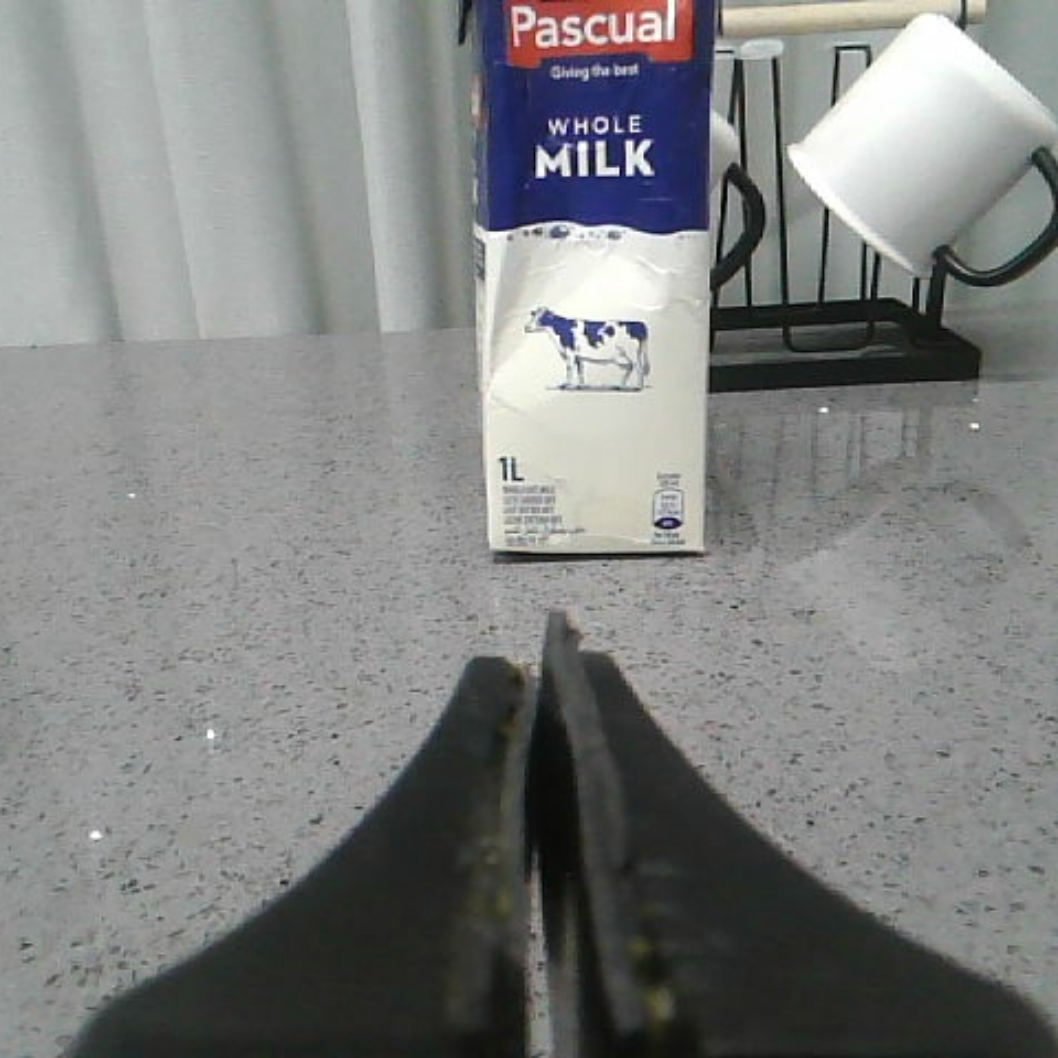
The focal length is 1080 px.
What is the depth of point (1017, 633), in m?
0.318
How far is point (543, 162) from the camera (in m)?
0.323
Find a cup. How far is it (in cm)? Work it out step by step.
Location: (931, 137)
Edge pixels: (857, 80), (1042, 259)
Apparent size = √((1042 - 857)² + (259 - 80)²) = 257 px
True size ≈ 11.8 cm
Depth = focal length · true size / apparent size = 1080 · 11.8 / 257 = 49.6 cm
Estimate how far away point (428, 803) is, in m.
0.086
